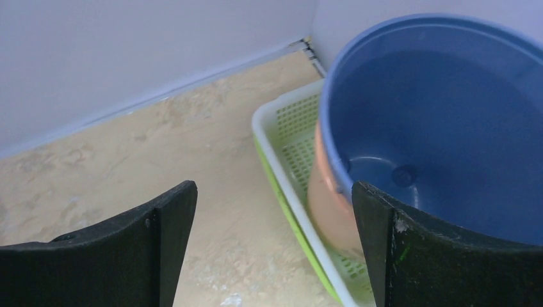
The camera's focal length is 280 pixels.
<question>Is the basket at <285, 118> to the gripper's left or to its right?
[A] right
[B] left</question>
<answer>A</answer>
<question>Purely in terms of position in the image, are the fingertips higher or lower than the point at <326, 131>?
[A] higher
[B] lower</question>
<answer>B</answer>
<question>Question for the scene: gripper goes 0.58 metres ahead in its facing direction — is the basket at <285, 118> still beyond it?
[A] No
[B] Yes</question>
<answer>A</answer>
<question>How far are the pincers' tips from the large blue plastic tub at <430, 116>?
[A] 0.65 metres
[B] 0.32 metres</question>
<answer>B</answer>
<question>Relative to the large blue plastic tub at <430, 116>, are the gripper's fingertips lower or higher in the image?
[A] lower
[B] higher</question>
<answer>A</answer>
